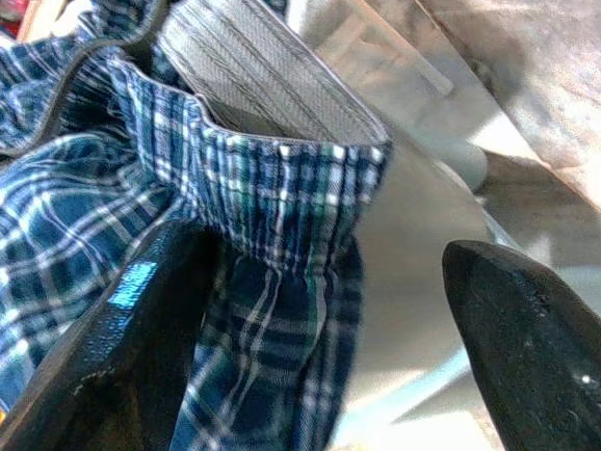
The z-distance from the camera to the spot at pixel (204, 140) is 8.5 centimetres.
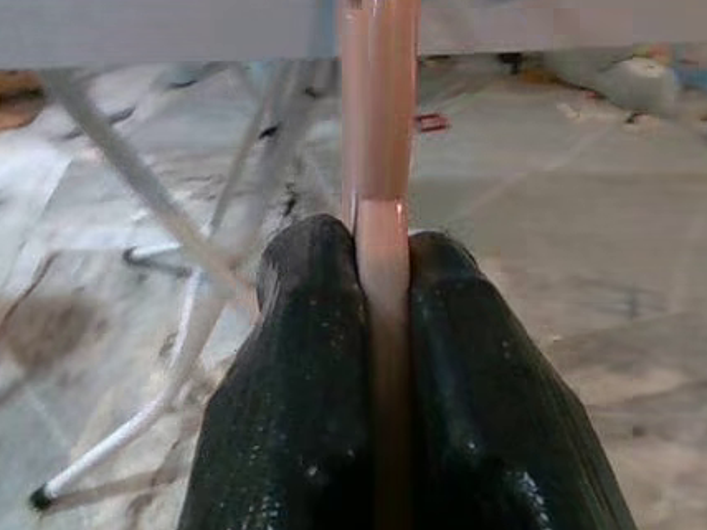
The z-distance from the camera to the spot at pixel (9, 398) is 103.4 centimetres.
